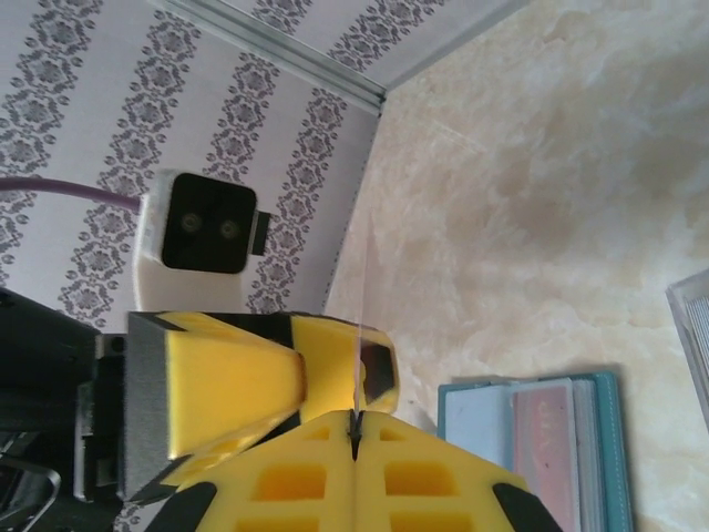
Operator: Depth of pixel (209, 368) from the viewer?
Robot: 12.1cm
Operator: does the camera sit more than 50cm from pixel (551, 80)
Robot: Nope
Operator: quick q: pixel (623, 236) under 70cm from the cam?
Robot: Yep
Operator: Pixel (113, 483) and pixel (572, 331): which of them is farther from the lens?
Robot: Pixel (572, 331)
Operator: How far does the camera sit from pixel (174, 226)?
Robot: 17.9cm
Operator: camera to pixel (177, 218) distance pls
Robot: 17.9cm
